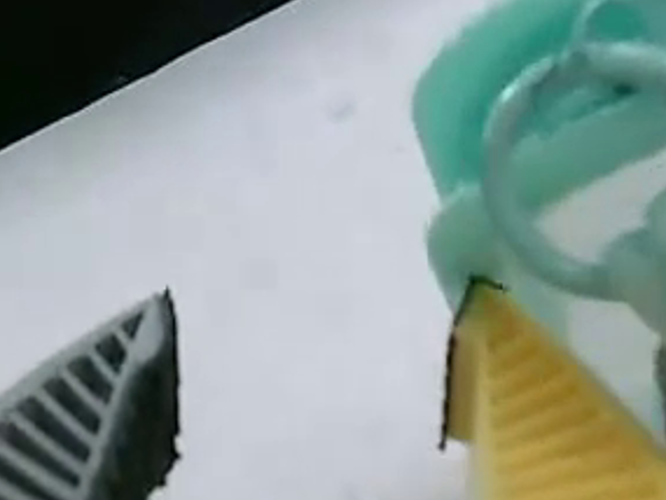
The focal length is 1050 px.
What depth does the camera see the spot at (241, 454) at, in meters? 0.340
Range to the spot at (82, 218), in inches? 17.7
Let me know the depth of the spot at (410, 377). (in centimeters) 34.0
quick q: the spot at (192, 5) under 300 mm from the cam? No
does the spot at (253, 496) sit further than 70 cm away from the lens No
